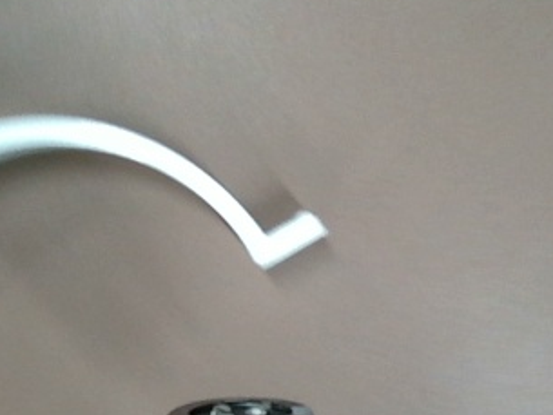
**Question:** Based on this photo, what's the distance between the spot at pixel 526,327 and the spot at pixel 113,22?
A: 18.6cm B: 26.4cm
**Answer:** A

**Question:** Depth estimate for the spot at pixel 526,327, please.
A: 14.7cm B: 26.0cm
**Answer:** B

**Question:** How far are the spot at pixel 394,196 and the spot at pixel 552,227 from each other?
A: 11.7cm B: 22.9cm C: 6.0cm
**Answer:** C

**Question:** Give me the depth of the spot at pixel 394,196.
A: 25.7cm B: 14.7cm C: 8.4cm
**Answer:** A

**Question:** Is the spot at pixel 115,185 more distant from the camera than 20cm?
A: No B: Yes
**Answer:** B

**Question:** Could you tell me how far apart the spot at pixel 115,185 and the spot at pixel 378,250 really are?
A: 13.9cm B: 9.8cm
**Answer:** B

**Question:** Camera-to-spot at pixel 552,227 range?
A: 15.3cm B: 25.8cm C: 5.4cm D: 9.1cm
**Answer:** B

